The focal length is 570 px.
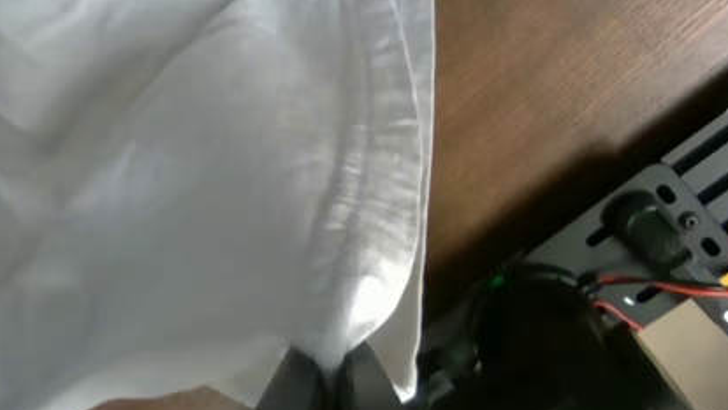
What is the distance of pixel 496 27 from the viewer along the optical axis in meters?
0.289

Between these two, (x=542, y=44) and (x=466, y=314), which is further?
(x=466, y=314)

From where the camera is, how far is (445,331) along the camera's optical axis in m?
0.316

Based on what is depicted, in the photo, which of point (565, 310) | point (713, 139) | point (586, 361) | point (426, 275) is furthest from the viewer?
point (426, 275)

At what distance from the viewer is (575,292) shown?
0.911ft

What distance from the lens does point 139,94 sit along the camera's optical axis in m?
0.285

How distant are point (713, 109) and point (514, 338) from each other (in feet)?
0.496

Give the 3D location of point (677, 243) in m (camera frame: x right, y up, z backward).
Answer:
(0.153, -0.018, -0.290)

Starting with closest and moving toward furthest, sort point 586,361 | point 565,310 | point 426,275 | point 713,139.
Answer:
point 586,361 → point 565,310 → point 713,139 → point 426,275

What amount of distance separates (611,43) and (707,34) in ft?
0.147

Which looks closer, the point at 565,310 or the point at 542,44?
the point at 565,310

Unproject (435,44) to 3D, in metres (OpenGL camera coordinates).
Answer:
(0.036, 0.082, -0.289)

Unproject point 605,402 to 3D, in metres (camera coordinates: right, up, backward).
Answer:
(0.071, -0.058, -0.179)

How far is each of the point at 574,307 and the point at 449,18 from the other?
15.1 centimetres

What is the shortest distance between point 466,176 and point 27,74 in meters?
0.242

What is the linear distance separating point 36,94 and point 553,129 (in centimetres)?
27.5

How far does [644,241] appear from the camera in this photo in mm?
290

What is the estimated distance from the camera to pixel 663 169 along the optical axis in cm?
27.9

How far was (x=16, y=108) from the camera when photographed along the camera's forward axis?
29.3 cm

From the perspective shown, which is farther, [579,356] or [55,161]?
[55,161]

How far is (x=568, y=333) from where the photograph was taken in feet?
0.693

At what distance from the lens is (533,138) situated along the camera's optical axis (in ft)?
1.004

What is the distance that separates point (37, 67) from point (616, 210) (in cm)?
30.4
